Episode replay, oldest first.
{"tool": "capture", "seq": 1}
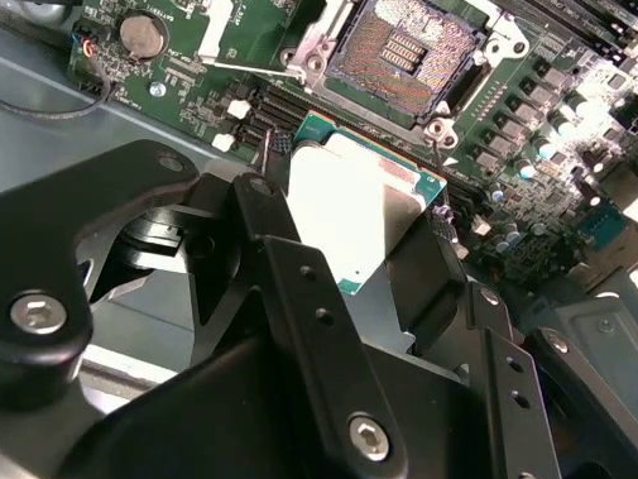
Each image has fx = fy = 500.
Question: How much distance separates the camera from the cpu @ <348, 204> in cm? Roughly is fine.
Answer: 15 centimetres.

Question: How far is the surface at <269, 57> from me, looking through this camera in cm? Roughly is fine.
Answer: 24 centimetres.

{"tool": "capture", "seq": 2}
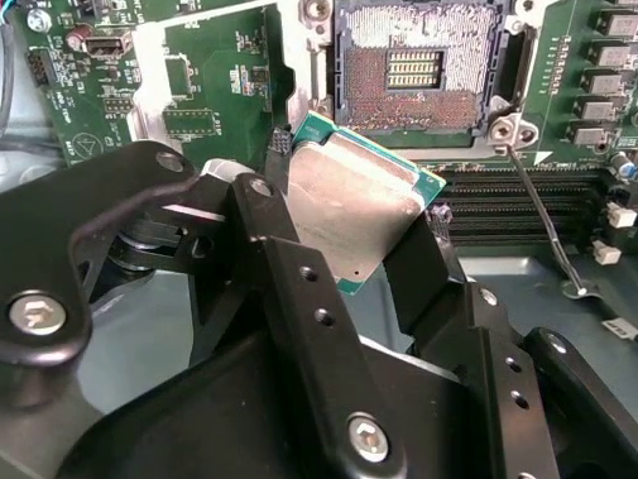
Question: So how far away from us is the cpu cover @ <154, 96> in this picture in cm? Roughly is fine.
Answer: 14 centimetres.

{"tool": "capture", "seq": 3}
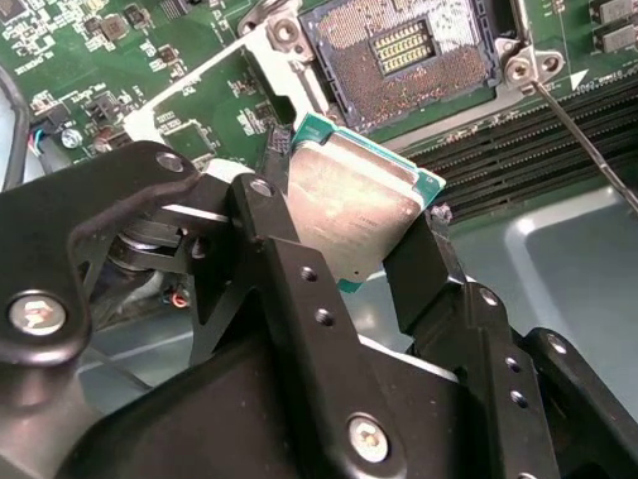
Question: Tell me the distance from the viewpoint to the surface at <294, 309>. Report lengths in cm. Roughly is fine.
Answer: 8 centimetres.

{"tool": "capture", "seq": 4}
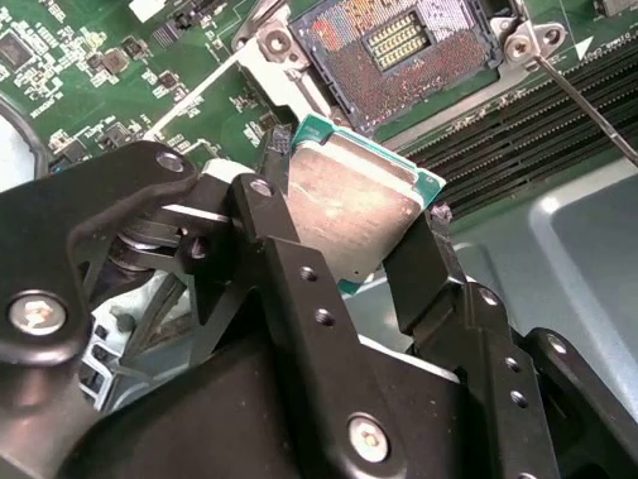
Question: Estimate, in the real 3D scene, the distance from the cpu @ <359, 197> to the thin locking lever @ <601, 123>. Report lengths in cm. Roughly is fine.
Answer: 7 centimetres.

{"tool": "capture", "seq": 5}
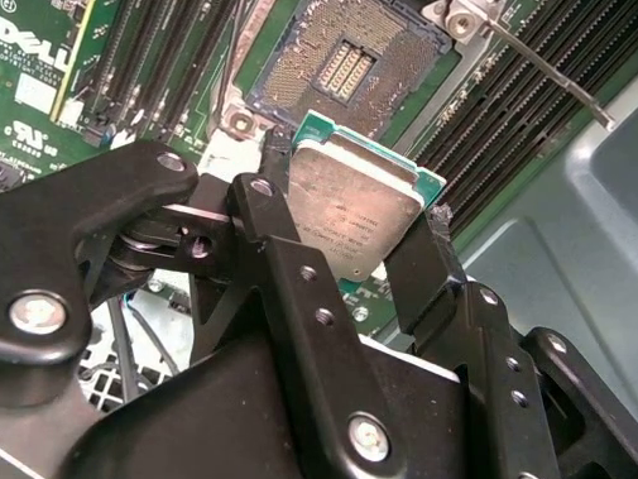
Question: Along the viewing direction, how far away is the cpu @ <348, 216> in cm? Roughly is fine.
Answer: 15 centimetres.

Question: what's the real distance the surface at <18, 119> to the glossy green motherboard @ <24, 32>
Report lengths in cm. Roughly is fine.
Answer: 4 centimetres.

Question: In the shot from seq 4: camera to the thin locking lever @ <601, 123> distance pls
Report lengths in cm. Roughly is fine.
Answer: 14 centimetres.

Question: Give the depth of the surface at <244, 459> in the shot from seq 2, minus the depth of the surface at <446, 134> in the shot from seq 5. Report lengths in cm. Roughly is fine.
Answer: -13 centimetres.

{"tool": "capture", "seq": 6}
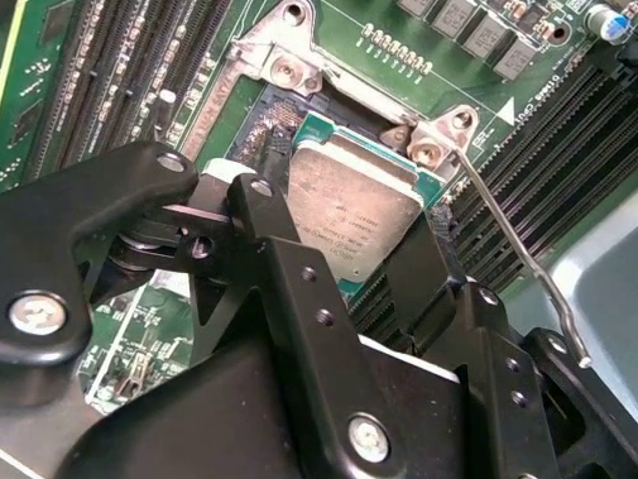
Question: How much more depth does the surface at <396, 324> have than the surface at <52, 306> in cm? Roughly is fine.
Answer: 13 centimetres.

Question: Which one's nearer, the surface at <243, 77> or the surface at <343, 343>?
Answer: The surface at <343, 343>.

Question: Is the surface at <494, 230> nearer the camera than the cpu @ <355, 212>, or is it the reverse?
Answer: The cpu @ <355, 212>.

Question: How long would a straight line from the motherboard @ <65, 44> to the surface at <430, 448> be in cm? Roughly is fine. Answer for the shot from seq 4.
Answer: 18 centimetres.

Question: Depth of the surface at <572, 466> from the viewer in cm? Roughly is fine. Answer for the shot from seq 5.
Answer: 10 centimetres.

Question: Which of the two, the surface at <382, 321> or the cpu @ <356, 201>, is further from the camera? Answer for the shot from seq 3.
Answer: The surface at <382, 321>.

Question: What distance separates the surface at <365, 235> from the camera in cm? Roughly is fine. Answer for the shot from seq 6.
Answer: 15 centimetres.

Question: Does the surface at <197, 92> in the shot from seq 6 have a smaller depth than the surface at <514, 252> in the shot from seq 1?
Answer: Yes.

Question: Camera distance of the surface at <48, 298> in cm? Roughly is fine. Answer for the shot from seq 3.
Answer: 7 centimetres.

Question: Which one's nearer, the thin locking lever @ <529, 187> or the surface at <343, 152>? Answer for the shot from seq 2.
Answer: The surface at <343, 152>.

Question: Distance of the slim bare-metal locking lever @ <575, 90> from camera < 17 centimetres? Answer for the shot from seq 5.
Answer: Yes.

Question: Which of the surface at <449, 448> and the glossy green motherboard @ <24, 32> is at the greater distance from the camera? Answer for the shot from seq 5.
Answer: The glossy green motherboard @ <24, 32>.

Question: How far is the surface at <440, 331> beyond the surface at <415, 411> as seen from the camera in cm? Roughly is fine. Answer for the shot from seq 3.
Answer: 4 centimetres.

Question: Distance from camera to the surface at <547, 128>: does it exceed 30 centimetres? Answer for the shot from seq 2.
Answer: No.

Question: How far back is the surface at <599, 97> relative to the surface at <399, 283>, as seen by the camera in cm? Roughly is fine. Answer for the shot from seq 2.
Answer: 4 centimetres.

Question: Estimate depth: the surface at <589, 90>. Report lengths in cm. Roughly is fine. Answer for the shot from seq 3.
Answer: 19 centimetres.

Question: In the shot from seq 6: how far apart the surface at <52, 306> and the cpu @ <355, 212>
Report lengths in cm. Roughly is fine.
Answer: 9 centimetres.

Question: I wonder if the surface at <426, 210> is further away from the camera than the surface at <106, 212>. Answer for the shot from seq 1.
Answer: Yes.

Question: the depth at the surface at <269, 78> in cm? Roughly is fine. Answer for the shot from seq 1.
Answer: 24 centimetres.

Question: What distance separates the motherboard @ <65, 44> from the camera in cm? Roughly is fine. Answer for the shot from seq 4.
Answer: 18 centimetres.

